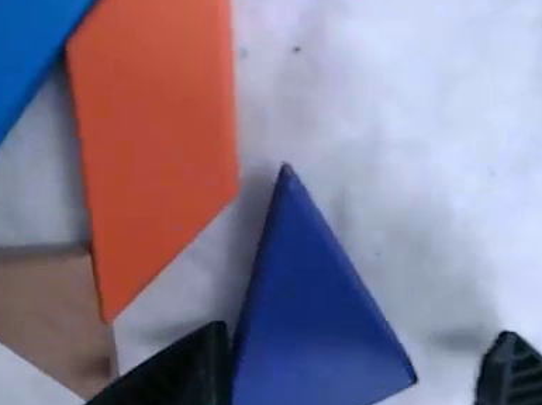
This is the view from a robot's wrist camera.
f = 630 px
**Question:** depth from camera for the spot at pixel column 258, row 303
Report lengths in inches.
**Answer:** 4.3

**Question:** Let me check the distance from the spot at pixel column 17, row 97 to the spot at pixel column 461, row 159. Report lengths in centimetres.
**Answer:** 7.3

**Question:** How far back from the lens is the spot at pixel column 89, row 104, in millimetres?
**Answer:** 98

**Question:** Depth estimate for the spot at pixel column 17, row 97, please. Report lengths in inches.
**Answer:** 3.8

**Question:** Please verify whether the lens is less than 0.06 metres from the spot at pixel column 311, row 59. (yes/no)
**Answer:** No

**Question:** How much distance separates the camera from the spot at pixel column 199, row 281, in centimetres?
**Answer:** 11.8

